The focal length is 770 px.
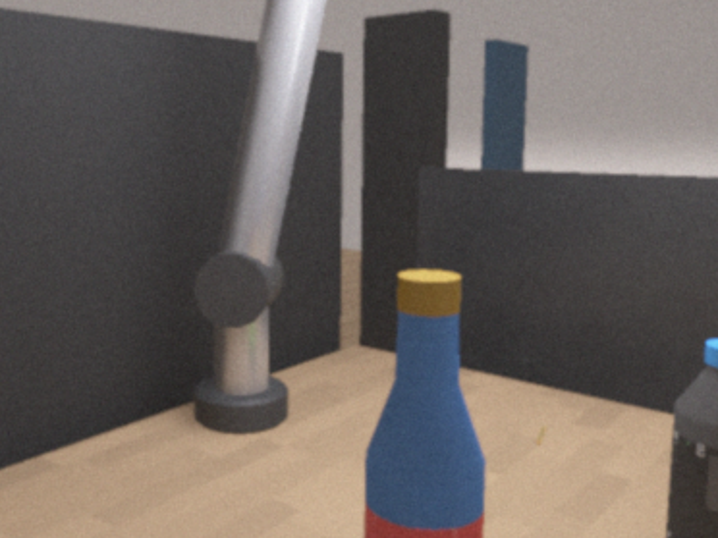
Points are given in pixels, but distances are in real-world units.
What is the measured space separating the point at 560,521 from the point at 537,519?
0.017 metres

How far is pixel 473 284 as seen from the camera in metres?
1.192

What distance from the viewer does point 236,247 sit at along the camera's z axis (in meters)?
0.757

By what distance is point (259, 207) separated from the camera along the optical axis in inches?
29.51

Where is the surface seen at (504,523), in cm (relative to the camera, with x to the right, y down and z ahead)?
(11.1, 19.7, 62.0)

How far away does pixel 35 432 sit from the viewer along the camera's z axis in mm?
737

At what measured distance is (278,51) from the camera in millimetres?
720

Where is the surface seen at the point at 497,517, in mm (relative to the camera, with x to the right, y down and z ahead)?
(107, 195, 629)

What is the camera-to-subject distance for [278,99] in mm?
729

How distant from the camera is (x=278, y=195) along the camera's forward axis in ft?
2.483

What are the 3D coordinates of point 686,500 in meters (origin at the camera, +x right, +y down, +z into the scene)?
(0.223, 0.158, 0.560)

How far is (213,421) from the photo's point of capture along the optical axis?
0.772 metres

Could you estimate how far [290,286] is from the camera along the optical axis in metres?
1.030
